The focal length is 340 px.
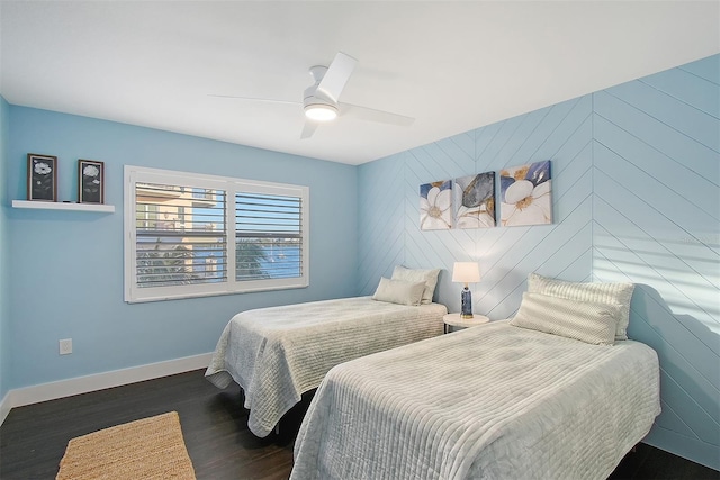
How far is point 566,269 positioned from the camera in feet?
9.09

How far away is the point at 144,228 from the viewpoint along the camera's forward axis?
131 inches

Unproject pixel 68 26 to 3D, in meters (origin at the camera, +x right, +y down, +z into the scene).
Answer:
(-1.53, -1.12, 1.79)

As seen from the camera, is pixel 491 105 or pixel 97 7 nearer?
pixel 97 7

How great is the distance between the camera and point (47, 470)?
1971 millimetres

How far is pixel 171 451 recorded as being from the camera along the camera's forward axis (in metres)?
2.13

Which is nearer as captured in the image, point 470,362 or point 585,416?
point 585,416

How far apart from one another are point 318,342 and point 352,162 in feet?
9.49

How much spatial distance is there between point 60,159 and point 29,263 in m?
0.91

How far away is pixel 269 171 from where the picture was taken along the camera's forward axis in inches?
162

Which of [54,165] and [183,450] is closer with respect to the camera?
[183,450]

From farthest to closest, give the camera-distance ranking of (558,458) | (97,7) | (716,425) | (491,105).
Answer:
(491,105) > (716,425) > (97,7) > (558,458)

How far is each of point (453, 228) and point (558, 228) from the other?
3.40ft

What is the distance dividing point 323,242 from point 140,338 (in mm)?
2268

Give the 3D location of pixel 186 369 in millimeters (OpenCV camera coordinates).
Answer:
(-1785, 1329, 3496)

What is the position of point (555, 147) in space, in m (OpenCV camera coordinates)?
(1.63, -0.77, 2.84)

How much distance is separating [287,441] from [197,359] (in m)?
1.78

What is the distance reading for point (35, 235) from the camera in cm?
284

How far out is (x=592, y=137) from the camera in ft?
8.57

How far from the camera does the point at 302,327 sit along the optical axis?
253 cm

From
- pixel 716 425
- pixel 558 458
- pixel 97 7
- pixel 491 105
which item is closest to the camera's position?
pixel 558 458

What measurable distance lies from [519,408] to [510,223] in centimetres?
210

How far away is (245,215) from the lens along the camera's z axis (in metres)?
3.94
